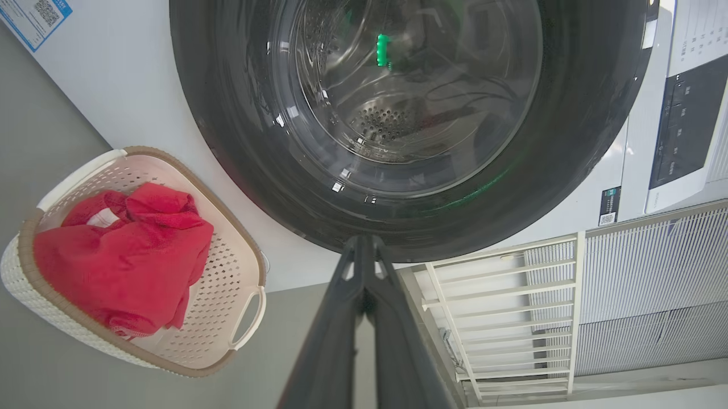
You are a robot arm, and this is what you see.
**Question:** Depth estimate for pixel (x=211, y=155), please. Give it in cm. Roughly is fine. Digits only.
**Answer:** 45

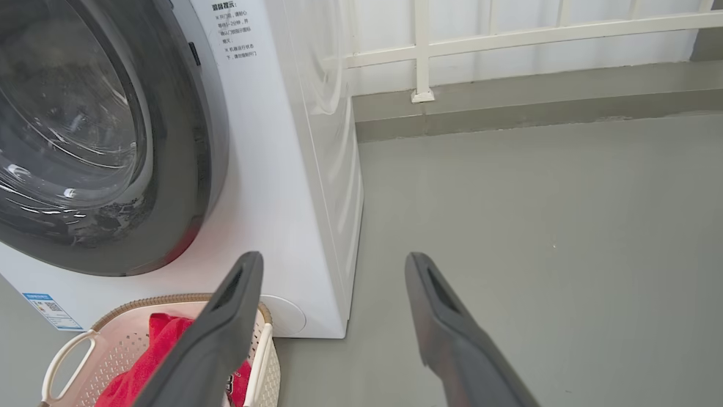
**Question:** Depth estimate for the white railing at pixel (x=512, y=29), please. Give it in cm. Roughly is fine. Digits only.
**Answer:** 122

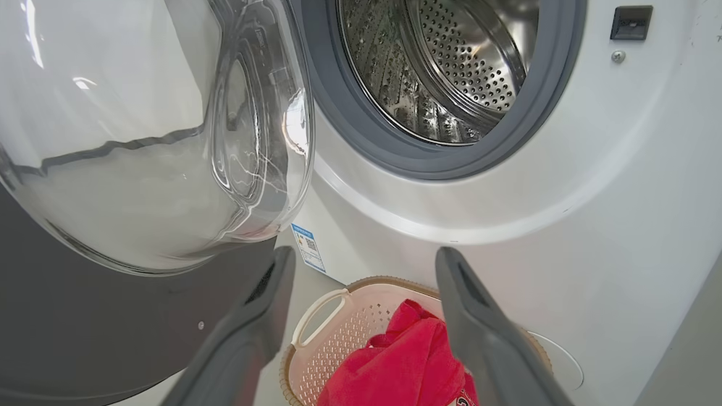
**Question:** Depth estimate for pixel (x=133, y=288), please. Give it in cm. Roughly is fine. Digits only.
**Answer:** 25

